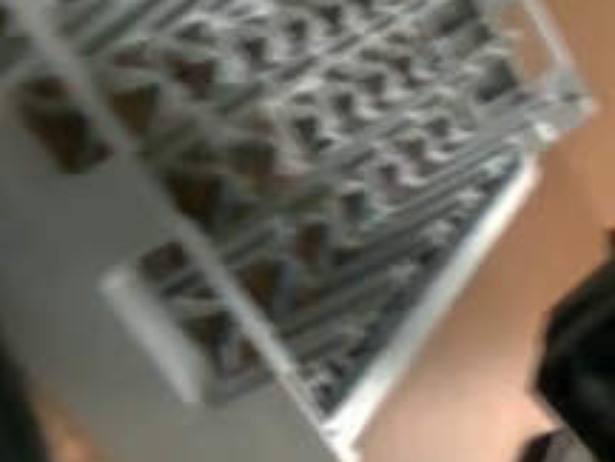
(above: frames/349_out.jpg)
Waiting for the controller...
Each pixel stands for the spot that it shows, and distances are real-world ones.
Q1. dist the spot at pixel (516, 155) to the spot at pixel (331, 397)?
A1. From the spot at pixel (516, 155) to the spot at pixel (331, 397) it is 13.5 inches.

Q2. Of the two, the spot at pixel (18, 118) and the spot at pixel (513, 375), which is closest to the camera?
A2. Between the spot at pixel (18, 118) and the spot at pixel (513, 375), the one closer to the camera is the spot at pixel (18, 118).

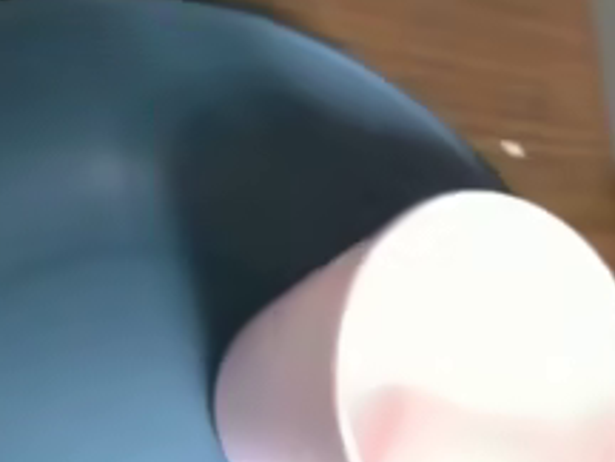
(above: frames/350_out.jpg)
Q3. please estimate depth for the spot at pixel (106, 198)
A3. The spot at pixel (106, 198) appears at a camera distance of 9.2 inches.

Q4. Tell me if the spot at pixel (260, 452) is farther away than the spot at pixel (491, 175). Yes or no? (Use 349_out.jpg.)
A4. no

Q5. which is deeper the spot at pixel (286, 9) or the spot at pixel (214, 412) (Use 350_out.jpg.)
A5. Between the spot at pixel (286, 9) and the spot at pixel (214, 412), the one lying at greater depth is the spot at pixel (286, 9).

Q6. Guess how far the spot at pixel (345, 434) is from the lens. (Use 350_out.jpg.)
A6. The distance between the lens and the spot at pixel (345, 434) is 6.4 inches.

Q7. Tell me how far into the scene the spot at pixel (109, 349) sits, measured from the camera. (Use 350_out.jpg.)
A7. Seen from the camera, the spot at pixel (109, 349) lies at a depth of 9.2 inches.

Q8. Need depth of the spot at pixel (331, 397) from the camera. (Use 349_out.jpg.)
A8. The scene depth at the spot at pixel (331, 397) is 19.1 inches.

